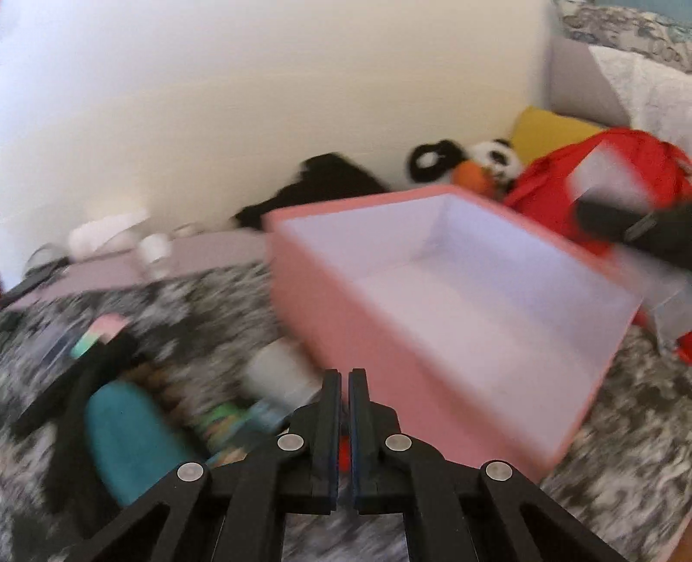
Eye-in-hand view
- Do you have the white cup in sight?
= yes
- Do you have the yellow cushion in sight?
= yes
- Could you estimate how far the surface at x=123, y=123 is from the camera? Report lengths in mm.
= 457
- Measure the surface at x=251, y=245 to the surface at x=554, y=166, straight line. Report lengths in mm.
= 557
